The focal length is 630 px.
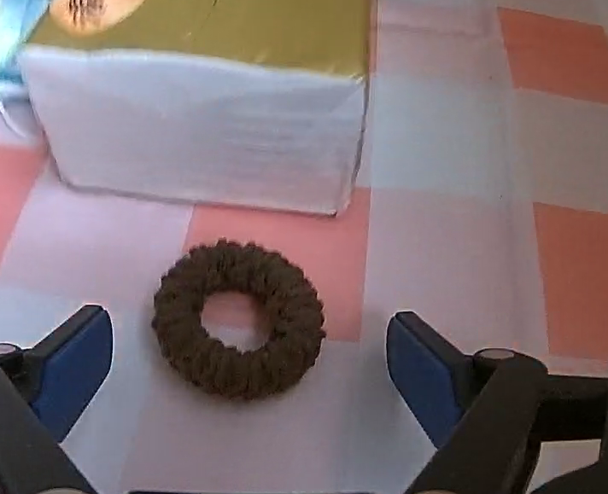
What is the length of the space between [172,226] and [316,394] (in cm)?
6.9

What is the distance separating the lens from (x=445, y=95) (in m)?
0.23

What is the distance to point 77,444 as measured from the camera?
0.15 metres

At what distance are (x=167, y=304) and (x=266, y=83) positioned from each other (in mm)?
63

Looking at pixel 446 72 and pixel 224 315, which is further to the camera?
pixel 446 72

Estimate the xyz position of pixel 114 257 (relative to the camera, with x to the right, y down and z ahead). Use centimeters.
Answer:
(-5.7, 0.4, 18.6)

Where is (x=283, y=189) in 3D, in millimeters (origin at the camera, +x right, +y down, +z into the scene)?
(-6, -17, 187)

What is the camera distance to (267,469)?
0.502 feet

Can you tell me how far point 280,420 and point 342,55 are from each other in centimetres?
9.4

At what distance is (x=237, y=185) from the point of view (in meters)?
0.19

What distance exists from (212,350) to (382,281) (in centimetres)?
5.6

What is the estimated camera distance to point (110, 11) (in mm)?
159

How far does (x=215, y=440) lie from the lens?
157 millimetres

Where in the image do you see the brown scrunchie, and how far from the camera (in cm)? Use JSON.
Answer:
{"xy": [240, 328], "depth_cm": 17.6}

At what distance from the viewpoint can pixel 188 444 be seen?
0.16 meters

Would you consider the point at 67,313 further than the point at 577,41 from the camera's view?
No

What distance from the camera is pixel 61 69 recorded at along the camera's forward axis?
6.14 inches

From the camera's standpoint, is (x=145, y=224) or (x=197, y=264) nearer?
(x=197, y=264)
